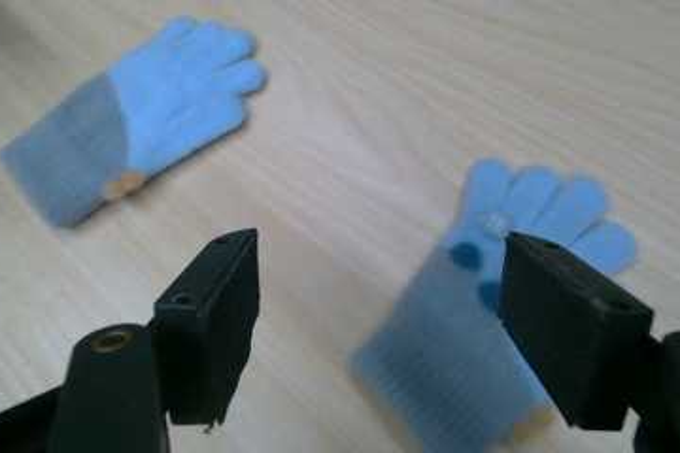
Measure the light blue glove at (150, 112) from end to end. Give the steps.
True size ≈ 13.6 cm
Endpoints: (30, 199), (251, 40)
Size in the image = √((251 - 30)² + (199 - 40)²) = 272 px
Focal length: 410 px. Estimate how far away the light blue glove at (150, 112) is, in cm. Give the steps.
Distance from the camera = focal length × true size / size in the image = 410 × 13.6 / 272 = 20.5 cm
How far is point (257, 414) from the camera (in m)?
0.163
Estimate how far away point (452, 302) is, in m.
0.160
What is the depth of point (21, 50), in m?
0.243
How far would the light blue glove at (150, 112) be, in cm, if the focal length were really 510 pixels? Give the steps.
Distance from the camera = focal length × true size / size in the image = 510 × 13.6 / 272 = 25.5 cm
